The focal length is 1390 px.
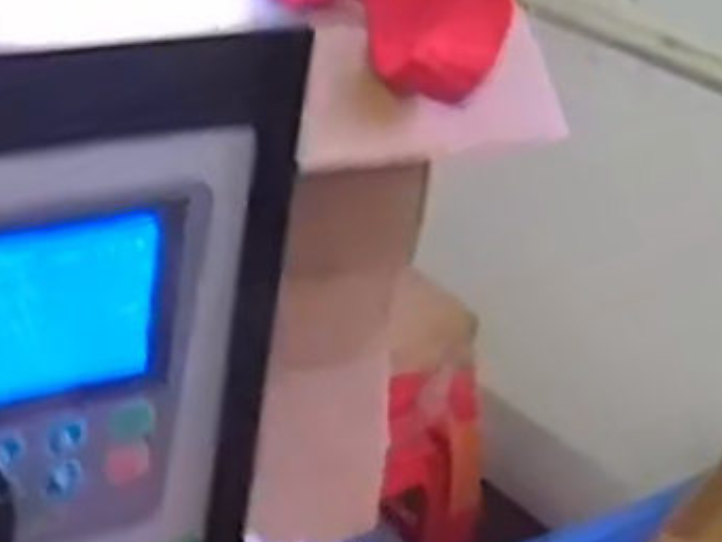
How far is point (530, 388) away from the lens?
1.661 m

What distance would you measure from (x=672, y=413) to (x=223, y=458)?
125.1 centimetres

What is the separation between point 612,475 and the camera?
1.646 meters

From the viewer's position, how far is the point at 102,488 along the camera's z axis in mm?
375

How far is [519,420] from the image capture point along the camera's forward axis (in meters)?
1.678

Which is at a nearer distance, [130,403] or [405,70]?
[130,403]

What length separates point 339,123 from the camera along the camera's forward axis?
19.69 inches

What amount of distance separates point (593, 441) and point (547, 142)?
0.351 meters

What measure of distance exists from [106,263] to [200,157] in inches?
1.42

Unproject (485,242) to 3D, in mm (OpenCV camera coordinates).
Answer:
(140, -33, 1612)

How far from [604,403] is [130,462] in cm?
129.5

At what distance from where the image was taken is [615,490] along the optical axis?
1.648 meters

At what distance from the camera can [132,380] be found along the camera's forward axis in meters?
0.371

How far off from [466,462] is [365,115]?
3.205 ft

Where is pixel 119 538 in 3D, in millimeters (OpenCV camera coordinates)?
(-68, 76, 389)

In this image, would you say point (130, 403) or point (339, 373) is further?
point (339, 373)

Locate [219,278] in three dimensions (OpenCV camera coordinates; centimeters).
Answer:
(-3.8, 0.2, 37.0)

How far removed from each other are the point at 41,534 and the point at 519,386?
1.323 m

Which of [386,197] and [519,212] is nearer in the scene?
[386,197]

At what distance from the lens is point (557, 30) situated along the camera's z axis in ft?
4.989

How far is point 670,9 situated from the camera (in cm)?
148.3

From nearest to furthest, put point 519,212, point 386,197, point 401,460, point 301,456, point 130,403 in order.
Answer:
point 130,403
point 386,197
point 301,456
point 401,460
point 519,212

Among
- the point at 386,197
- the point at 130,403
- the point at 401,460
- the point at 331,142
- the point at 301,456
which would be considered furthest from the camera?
the point at 401,460
